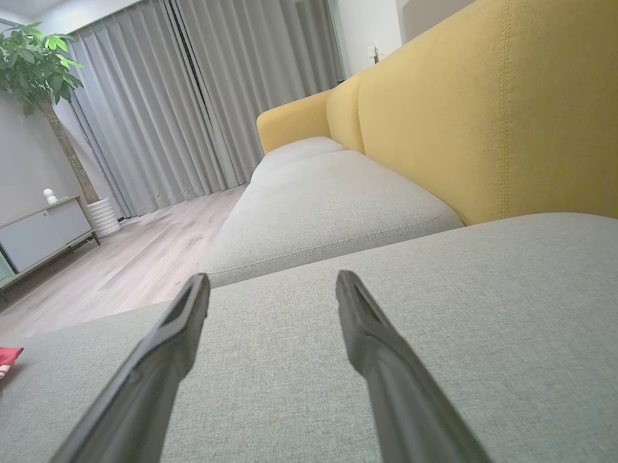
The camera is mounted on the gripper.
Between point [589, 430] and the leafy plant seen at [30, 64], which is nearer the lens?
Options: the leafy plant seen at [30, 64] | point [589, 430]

point [589, 430]

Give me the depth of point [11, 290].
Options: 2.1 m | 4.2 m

2.1 m

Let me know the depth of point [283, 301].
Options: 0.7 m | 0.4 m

0.4 m

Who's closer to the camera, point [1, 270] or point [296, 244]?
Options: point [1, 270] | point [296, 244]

point [296, 244]

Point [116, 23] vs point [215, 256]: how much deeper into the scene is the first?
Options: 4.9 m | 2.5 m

2.5 m

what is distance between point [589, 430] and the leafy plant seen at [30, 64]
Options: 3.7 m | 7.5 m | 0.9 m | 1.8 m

3.7 m

